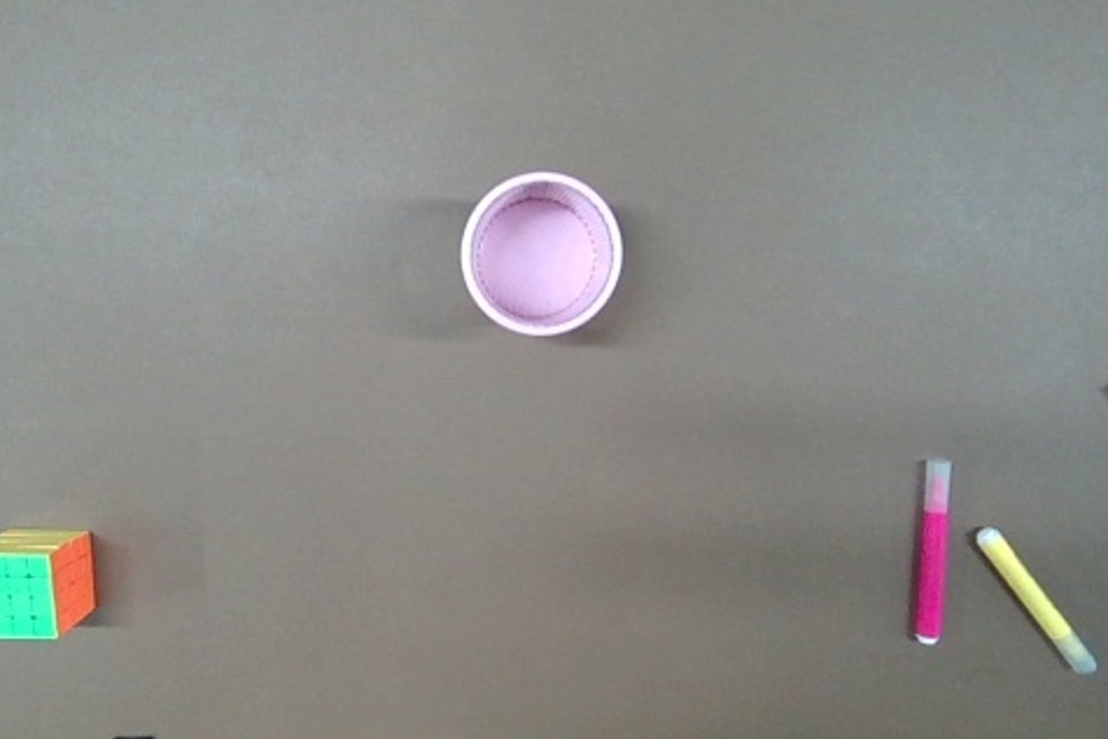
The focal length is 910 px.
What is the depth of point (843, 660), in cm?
65.1
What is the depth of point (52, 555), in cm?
59.6
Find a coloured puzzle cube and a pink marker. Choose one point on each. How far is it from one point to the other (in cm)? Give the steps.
Coloured puzzle cube: pixel (26, 576), depth ≈ 59.5 cm
Pink marker: pixel (938, 472), depth ≈ 61.8 cm
Difference in the image plane ≈ 61.9 cm
Depth difference = 61.8 - 59.5 = 2.3 cm
Total distance = √(difference in the image plane² + depth difference²) = √(61.9² + 2.3²) = 61.9 cm
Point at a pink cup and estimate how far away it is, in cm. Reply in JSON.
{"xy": [540, 248], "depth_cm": 59.4}
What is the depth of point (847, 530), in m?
0.632
